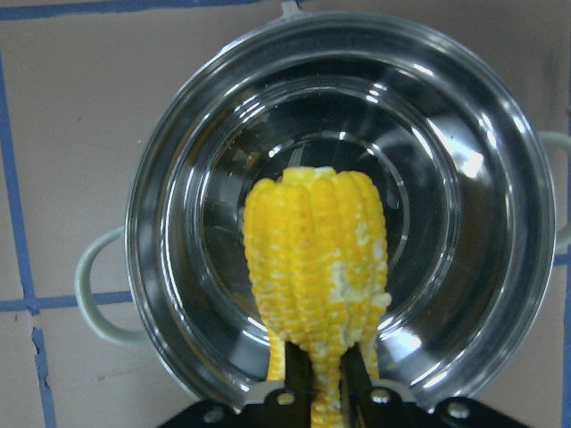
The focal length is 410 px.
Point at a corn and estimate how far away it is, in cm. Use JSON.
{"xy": [316, 235], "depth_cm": 13.4}
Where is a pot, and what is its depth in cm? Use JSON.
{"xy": [377, 95], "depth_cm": 28.3}
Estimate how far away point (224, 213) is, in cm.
31.7
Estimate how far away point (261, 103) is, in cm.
28.2
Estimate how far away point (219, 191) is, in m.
0.312
